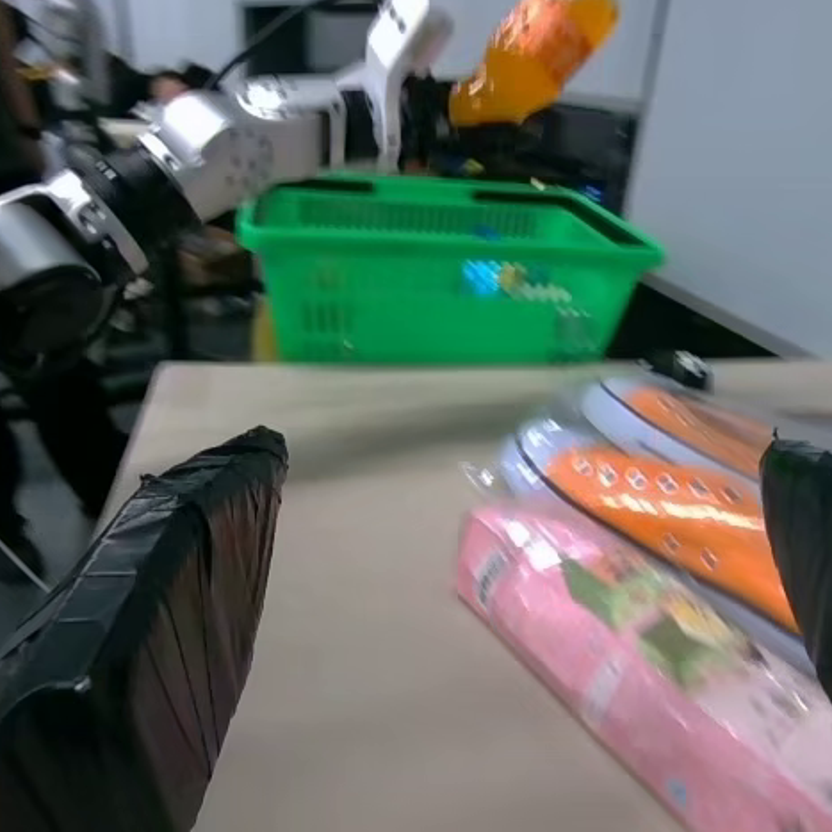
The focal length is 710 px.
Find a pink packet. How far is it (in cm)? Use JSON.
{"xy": [729, 734], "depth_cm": 26.2}
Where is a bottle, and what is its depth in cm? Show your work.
Location: (562, 20)
Endpoints: (499, 28), (564, 83)
Size in the image = √((564 − 499)² + (83 − 28)²) = 85 px
True size ≈ 5.1 cm
Distance from the camera = focal length × true size / size in the image = 710 × 5.1 / 85 = 42.6 cm
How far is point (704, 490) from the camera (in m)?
0.389
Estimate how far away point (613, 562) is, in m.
0.340
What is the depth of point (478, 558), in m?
0.371
